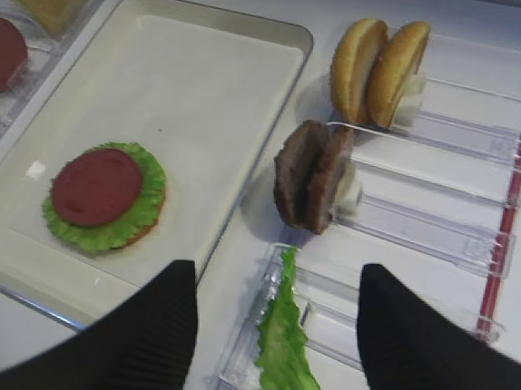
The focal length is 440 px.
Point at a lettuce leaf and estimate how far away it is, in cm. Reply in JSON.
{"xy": [93, 238], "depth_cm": 40.2}
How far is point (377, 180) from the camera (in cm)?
41.7
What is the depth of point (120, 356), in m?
0.070
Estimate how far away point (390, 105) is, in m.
0.370
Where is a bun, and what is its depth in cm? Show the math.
Pixel: (365, 39)
Endpoints: (344, 118), (366, 19)
Apparent size = sqrt((366 - 344)**2 + (118 - 19)**2) = 101 px
Actual size ~ 8.3 cm
Depth = focal length * actual size / apparent size = 440 * 8.3 / 101 = 36.2 cm
